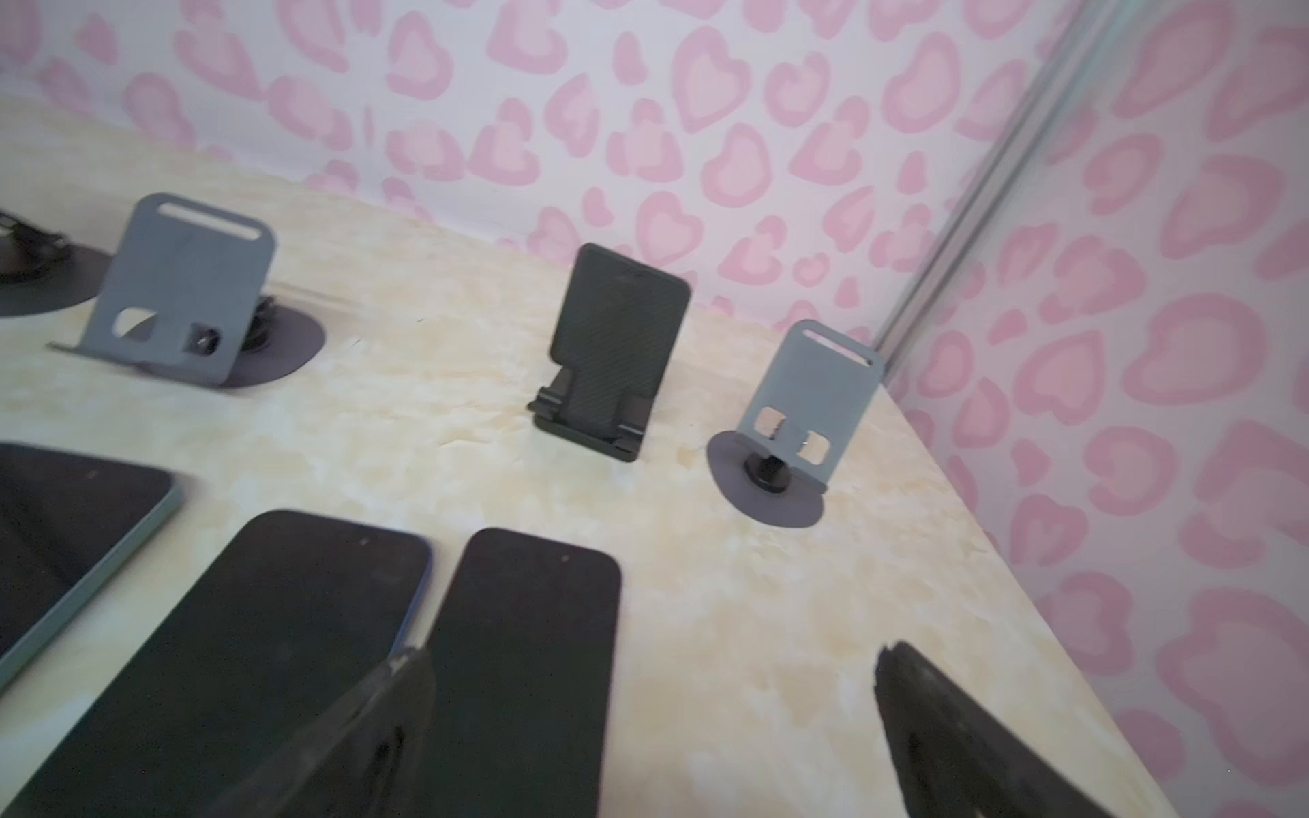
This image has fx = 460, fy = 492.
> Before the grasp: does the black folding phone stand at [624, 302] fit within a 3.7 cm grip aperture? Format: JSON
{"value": false}
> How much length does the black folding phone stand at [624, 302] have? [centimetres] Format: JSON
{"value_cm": 10.6}
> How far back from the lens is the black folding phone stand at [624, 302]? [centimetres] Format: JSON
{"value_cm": 26.3}
